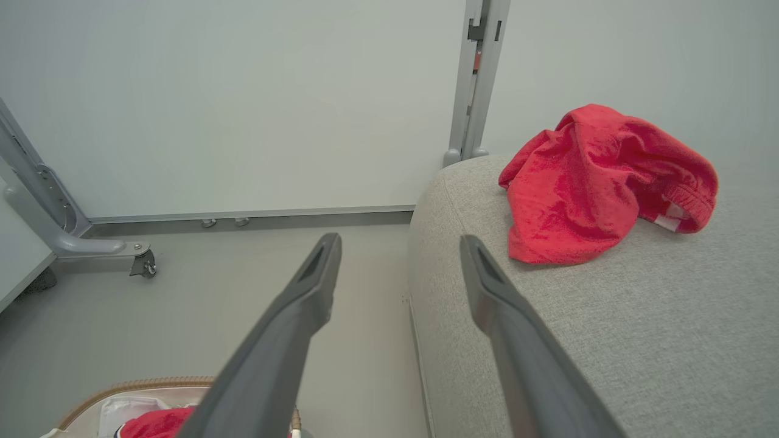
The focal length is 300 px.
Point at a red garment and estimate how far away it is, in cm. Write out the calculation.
Location: (596, 183)
Edge pixels: (583, 106), (620, 241)
Span in pixels = √((620 - 583)² + (241 - 106)²) = 140 px
True span ≈ 11.9 cm
Depth = focal length · true span / span in pixels = 300 · 11.9 / 140 = 25.5 cm
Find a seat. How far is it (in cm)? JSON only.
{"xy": [609, 340], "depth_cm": 20.2}
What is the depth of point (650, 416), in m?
0.165
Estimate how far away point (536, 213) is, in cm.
26.2
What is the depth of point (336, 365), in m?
0.534
